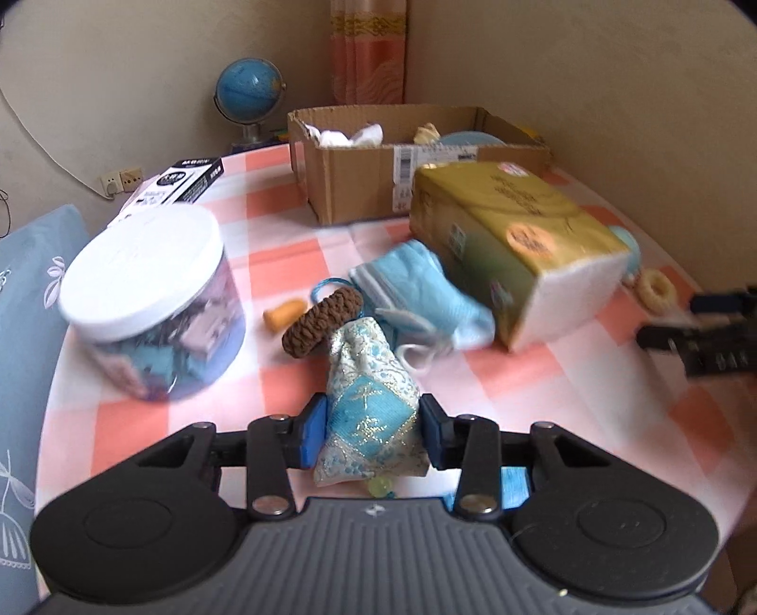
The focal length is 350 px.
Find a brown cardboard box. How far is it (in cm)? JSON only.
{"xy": [350, 184], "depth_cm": 24.8}
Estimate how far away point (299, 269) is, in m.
0.242
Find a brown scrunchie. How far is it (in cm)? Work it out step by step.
Location: (343, 306)
Opposite edges: (284, 349), (360, 292)
Size in pixels = sqrt((360 - 284)^2 + (349 - 292)^2) = 95 px
Real size ≈ 4.9 cm
Depth = focal length * real size / size in pixels = 350 * 4.9 / 95 = 18.1 cm
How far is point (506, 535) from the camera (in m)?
0.051
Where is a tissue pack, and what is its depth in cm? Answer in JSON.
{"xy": [511, 242], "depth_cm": 16.7}
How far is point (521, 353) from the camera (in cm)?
19.1
